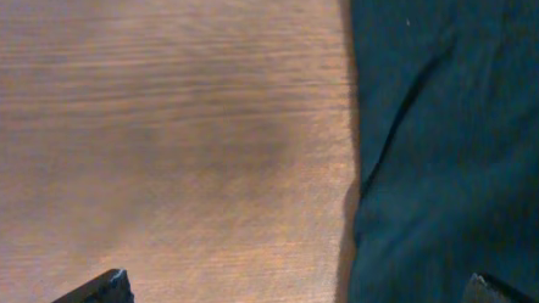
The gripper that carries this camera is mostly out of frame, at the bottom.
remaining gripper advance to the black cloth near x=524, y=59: 13.0 centimetres
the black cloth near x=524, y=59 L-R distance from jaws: right by 11.5 centimetres
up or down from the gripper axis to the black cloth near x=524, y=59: up
